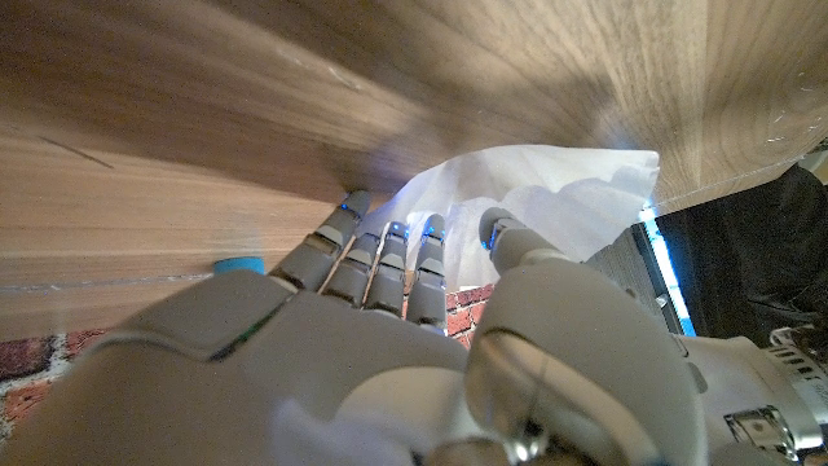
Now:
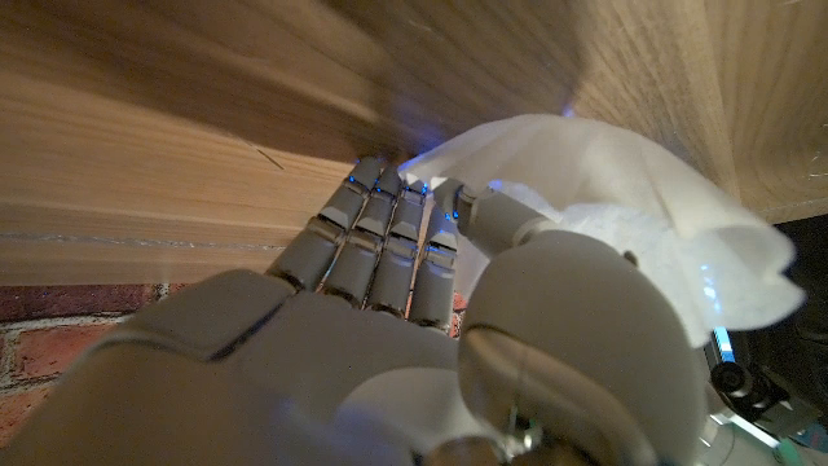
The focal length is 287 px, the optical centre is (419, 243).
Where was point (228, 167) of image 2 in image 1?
[90, 185]
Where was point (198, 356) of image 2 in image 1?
on the gripper
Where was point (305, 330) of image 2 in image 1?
on the gripper
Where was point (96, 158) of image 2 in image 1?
out of view
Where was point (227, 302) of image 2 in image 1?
on the gripper
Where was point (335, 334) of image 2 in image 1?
on the gripper
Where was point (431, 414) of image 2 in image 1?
moved
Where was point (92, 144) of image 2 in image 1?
out of view
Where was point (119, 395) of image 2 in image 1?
on the gripper
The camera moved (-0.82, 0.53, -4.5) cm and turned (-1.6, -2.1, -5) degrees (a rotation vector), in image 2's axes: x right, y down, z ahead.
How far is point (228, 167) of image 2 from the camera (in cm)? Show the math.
In image 1: (90, 185)
Lens distortion: small
Corrected for the turn = (90, 185) rotated by (1.6, 2.1, 5) degrees = (117, 152)
Shift in x = 117 − 228 = -111 px
Pixels from centre = 117 − 419 = -302 px
Depth = (focal length × move right − pixels from centre × move ahead) / shift = (287 × (-0.82) − (-302) × (-4.5)) / (-111) = (-235.34 − 1359) / (-111) = -1594.34 / (-111) = 14.4 cm
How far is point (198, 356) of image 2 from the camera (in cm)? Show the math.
In image 1: it moves with the camera, so can't triangulate
Depth ≈ 5.4 cm
